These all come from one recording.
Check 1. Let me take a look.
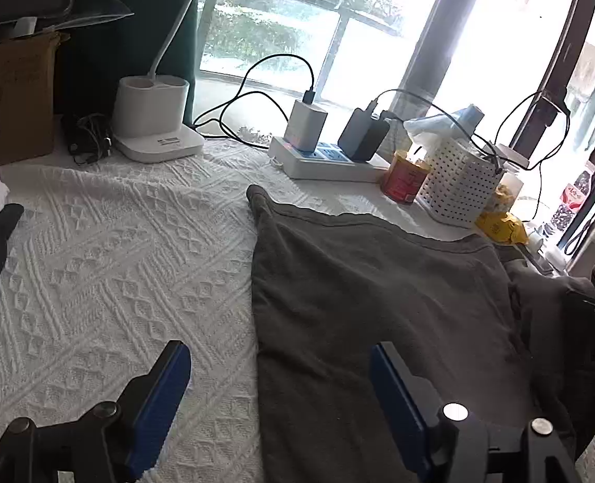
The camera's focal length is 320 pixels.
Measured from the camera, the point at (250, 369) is 17.3 centimetres away.
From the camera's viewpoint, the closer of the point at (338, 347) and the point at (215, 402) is the point at (215, 402).
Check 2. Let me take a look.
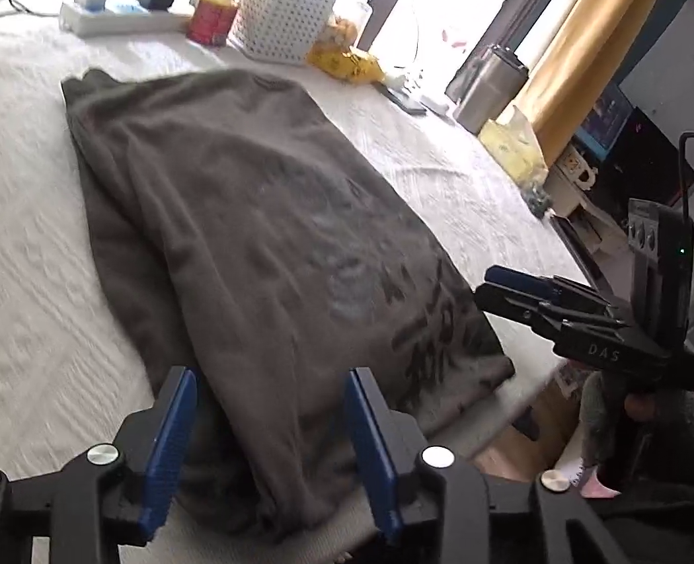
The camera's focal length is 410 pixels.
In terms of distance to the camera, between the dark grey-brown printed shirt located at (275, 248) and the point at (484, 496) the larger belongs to the dark grey-brown printed shirt located at (275, 248).
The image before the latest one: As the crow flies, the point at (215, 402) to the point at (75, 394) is 7.6 centimetres.
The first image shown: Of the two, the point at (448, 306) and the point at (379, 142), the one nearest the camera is the point at (448, 306).
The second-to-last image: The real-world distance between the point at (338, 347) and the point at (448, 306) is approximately 13.8 centimetres.
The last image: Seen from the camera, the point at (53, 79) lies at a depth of 24.7 centimetres.
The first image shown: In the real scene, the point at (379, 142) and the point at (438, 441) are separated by 40.8 centimetres, point to point.
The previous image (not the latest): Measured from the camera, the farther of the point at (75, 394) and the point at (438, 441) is the point at (75, 394).
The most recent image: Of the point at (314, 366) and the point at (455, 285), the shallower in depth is the point at (314, 366).
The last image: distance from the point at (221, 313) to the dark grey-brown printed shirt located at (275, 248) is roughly 6.1 centimetres
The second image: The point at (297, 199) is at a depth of 26.1 centimetres.
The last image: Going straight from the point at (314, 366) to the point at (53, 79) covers 32.0 centimetres.
